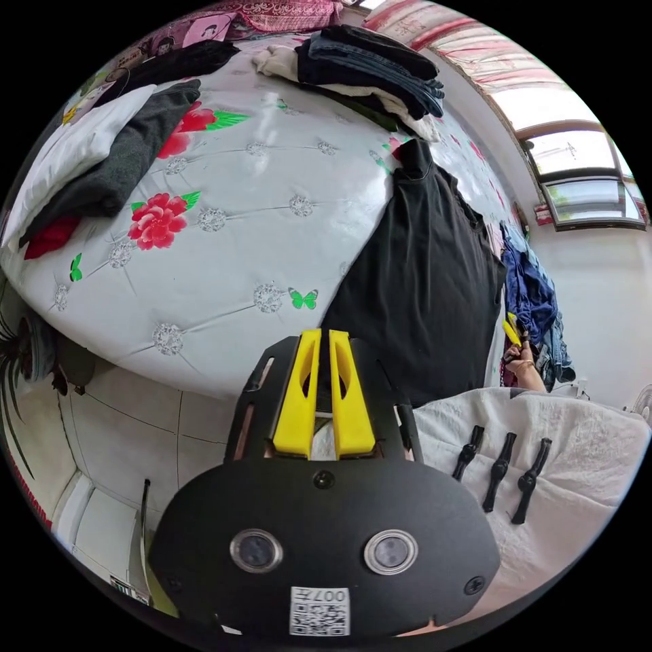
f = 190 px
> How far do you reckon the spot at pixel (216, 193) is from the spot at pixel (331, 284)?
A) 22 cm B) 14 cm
A
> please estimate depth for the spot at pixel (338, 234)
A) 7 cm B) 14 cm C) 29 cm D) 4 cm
C
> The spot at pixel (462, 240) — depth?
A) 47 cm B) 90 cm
A
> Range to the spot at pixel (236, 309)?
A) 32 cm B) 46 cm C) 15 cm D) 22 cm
D
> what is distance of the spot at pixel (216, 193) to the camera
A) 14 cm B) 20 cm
B
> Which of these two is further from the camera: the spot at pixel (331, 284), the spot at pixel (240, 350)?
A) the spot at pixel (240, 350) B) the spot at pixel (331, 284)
B
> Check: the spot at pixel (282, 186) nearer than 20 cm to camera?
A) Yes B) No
B
